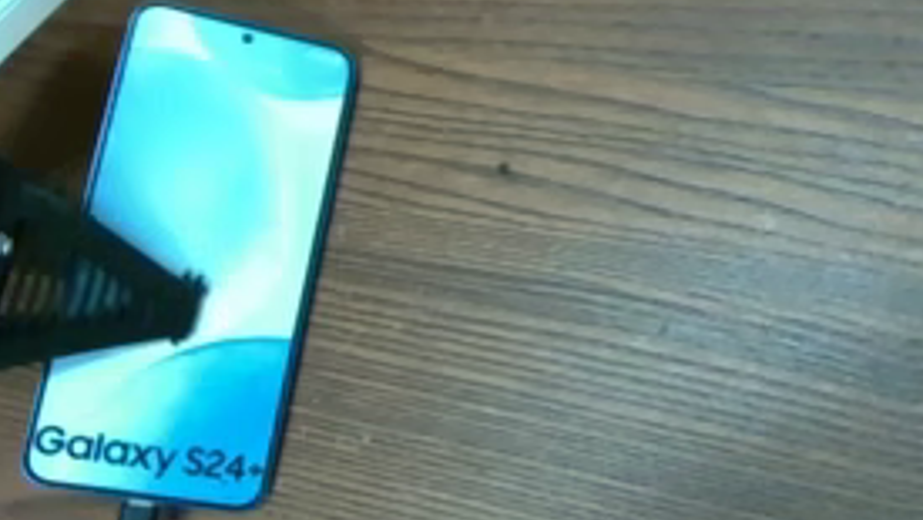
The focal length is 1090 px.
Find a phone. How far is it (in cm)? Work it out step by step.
Pixel: (233, 95)
Edge pixels: (141, 498), (245, 23)
Size in the image = √((245 − 141)² + (498 − 23)²) = 486 px
Physical size ≈ 16.1 cm
Distance from the camera = focal length × physical size ÷ size in the image = 1090 × 16.1 ÷ 486 = 36.1 cm
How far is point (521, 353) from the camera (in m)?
0.352
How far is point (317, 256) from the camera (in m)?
0.368
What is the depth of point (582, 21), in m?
0.370
